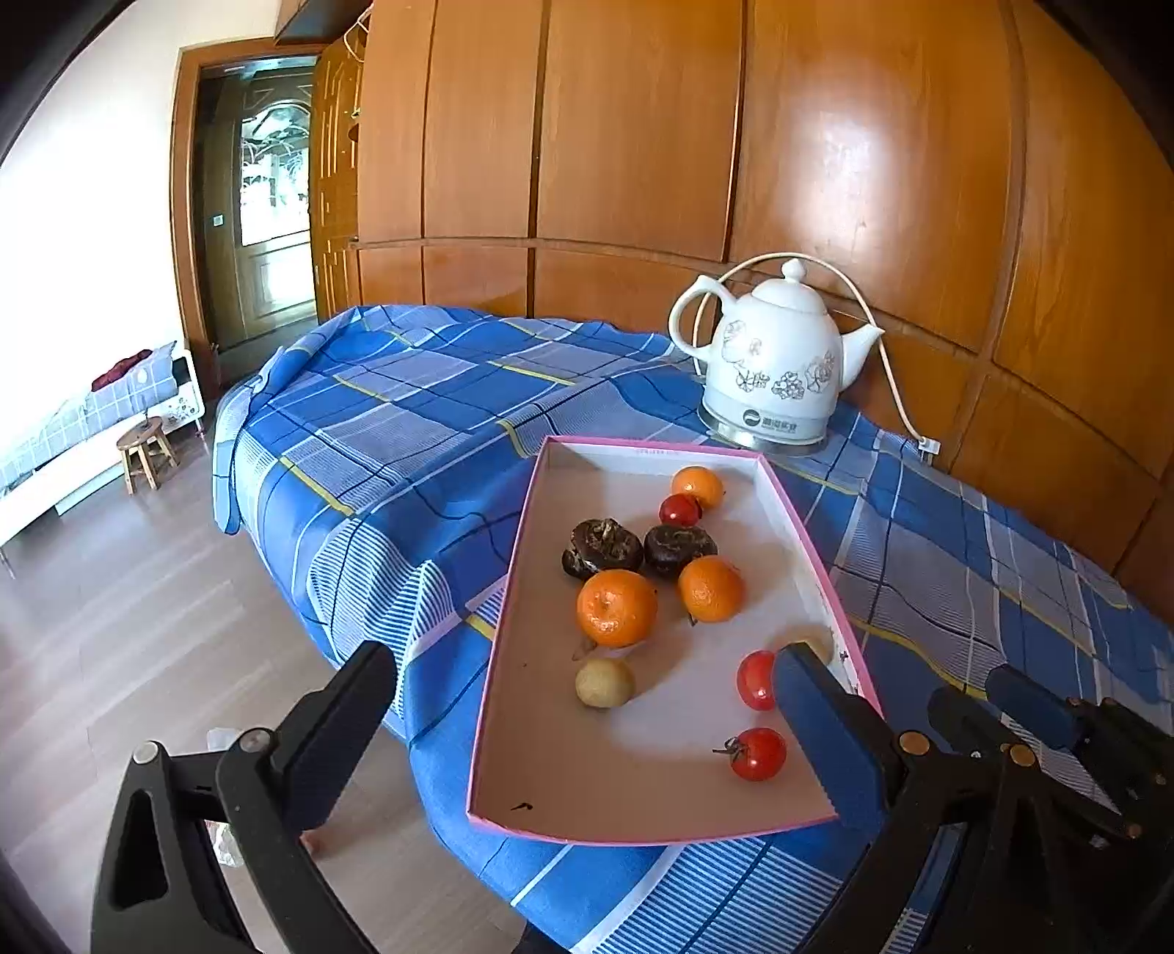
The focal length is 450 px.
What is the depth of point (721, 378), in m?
0.435
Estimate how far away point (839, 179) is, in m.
0.387
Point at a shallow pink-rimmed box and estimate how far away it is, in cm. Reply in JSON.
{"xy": [560, 770], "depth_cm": 17.9}
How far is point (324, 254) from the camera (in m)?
1.885
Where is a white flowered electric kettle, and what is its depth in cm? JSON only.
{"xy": [776, 359], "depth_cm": 38.5}
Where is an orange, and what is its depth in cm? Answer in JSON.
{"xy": [617, 601], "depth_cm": 21.9}
